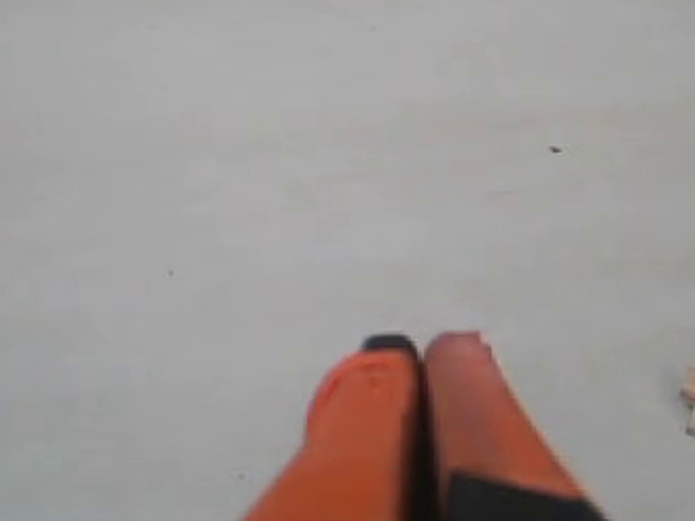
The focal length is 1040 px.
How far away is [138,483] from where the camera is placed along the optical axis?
43.7cm

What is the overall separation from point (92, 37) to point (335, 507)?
1.896 ft

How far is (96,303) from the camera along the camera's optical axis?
0.493 meters

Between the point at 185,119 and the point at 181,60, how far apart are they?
0.054m

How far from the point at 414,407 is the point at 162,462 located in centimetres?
35.9

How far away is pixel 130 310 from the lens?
0.492m

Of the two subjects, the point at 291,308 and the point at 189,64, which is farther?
the point at 189,64

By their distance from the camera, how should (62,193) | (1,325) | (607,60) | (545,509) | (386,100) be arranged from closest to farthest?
(545,509), (1,325), (62,193), (386,100), (607,60)

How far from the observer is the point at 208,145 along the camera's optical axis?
568 millimetres

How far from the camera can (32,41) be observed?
2.016 feet

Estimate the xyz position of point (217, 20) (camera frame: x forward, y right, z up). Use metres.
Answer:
(0.644, -0.082, 0.150)

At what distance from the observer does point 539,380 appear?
1.587ft

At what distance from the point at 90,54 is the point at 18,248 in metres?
0.151

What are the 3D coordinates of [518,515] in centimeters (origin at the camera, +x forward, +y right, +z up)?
(8.2, 1.3, -1.9)

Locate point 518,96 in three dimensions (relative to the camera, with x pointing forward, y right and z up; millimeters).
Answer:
(619, 103, 99)

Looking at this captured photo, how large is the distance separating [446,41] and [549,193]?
0.466 feet

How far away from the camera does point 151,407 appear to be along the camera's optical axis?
460mm

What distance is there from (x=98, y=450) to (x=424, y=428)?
366 millimetres

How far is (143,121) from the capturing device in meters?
0.576

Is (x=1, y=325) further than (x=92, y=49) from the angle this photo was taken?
No

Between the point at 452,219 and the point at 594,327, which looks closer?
the point at 594,327

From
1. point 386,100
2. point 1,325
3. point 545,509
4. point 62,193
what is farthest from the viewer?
point 386,100

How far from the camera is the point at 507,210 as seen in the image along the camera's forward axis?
55.3 centimetres
